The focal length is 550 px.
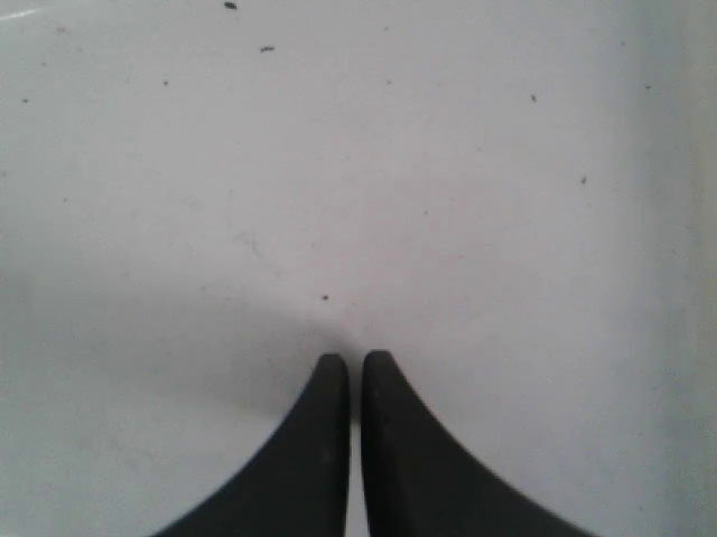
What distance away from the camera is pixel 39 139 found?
14.3 centimetres

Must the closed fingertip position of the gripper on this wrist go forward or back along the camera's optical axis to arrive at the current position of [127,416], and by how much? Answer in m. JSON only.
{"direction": "forward", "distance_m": 0.022}

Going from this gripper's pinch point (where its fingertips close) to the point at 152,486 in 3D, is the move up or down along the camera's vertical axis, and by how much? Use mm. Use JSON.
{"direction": "down", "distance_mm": 28}

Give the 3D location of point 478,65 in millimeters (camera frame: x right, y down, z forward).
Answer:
(27, -40, 124)

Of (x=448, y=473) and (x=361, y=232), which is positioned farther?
(x=361, y=232)

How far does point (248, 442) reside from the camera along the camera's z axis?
139mm

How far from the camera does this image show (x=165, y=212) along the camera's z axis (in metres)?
0.139

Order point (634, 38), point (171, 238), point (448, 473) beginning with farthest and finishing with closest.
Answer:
point (171, 238) → point (634, 38) → point (448, 473)

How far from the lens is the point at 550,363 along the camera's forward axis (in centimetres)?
12.5

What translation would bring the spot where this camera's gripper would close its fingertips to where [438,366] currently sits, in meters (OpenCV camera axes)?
(0.018, -0.006, 0.009)

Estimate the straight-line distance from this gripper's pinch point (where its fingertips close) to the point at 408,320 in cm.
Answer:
2.2

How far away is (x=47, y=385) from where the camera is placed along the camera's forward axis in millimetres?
146

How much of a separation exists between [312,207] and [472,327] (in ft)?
0.154

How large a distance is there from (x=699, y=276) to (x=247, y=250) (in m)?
0.101

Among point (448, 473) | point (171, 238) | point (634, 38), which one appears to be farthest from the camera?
point (171, 238)

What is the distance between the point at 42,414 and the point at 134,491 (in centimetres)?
3.2

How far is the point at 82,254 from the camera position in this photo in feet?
0.467

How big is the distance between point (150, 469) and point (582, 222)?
0.121 m

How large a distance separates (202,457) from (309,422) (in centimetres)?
6.6

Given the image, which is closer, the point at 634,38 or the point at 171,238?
the point at 634,38

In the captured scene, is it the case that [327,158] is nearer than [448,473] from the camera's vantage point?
No

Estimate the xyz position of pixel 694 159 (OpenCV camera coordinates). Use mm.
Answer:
(70, -18, 116)

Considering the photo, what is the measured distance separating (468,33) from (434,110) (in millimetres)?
18

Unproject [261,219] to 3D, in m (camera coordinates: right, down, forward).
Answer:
(-0.023, -0.006, 0.135)

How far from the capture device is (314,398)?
0.313 feet

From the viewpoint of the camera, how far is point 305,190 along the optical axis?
0.132 m

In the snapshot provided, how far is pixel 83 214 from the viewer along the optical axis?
0.465 feet
